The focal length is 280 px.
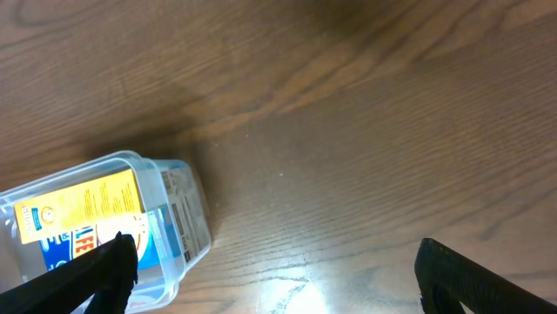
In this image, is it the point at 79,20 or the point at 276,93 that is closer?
the point at 276,93

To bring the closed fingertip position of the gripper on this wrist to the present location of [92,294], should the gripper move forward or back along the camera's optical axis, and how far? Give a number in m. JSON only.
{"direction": "back", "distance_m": 0.021}

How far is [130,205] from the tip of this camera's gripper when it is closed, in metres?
0.192

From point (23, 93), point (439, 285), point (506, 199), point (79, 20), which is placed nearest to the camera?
point (439, 285)

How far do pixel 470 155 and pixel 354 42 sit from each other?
0.509 feet

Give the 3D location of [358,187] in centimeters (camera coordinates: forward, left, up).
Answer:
(28.7, -8.3, -3.2)

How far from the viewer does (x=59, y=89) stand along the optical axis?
0.363 metres

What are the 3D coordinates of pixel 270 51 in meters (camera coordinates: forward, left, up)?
(0.302, 0.006, 0.111)

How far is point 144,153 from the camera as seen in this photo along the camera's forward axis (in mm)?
339

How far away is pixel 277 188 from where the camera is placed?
305 millimetres

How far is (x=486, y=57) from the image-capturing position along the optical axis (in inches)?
10.17

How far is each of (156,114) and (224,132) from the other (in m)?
0.090

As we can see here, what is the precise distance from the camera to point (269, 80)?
30.3 centimetres

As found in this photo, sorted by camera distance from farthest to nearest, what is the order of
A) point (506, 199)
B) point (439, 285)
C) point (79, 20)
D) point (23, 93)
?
point (23, 93), point (79, 20), point (506, 199), point (439, 285)

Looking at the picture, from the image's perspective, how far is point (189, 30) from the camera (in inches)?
12.63

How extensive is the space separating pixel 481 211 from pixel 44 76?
0.531 m

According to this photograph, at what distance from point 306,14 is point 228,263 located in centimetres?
28.4

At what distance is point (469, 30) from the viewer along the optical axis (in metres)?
0.261

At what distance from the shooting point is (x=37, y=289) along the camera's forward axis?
60 millimetres

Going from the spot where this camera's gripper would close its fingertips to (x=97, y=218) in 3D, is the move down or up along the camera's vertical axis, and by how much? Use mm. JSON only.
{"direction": "down", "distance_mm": 21}

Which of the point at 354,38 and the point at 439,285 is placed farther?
the point at 354,38

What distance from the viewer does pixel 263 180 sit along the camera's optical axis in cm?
30.8

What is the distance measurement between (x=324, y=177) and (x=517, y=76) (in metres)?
0.198

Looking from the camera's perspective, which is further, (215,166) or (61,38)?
(61,38)

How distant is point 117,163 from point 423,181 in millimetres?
281

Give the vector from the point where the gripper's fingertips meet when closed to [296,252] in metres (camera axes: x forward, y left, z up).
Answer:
(0.208, -0.022, -0.069)

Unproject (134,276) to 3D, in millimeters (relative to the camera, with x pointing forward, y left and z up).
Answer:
(95, 48, -41)
